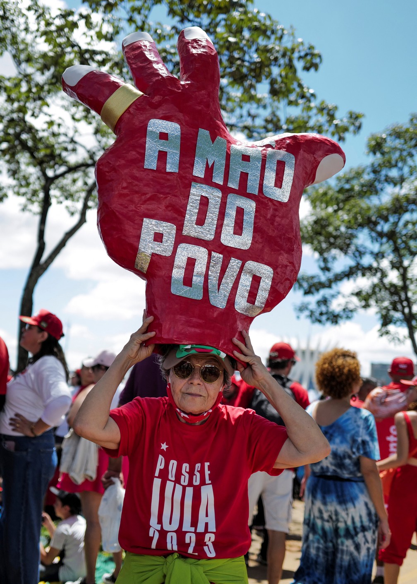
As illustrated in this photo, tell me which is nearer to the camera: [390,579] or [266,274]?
[266,274]

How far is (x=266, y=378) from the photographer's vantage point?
6.72 ft

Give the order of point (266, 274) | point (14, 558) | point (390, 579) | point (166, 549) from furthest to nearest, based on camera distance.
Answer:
point (390, 579) > point (14, 558) > point (266, 274) > point (166, 549)

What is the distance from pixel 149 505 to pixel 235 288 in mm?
860

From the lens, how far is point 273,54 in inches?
252

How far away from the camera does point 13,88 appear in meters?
7.19

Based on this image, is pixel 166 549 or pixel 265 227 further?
pixel 265 227

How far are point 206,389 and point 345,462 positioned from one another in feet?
5.96

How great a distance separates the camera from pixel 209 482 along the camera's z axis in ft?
6.38

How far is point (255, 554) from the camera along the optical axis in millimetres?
5555

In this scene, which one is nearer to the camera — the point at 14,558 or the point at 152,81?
the point at 152,81

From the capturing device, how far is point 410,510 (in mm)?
4191

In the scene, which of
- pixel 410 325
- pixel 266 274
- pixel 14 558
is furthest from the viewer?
pixel 410 325

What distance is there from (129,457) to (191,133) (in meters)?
1.29

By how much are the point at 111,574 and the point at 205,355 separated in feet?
9.60

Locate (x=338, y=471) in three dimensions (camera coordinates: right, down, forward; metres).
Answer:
(0.82, 1.13, 3.48)

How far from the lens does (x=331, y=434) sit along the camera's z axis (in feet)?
11.4

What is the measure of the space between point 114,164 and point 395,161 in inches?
419

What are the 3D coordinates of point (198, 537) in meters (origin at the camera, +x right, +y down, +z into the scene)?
(-0.03, 0.83, 1.87)

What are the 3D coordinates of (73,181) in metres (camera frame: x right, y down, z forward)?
(-2.36, -1.93, 9.67)

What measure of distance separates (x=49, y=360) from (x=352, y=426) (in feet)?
6.58

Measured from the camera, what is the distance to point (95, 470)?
4223mm

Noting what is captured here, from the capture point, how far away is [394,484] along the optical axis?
4320 millimetres
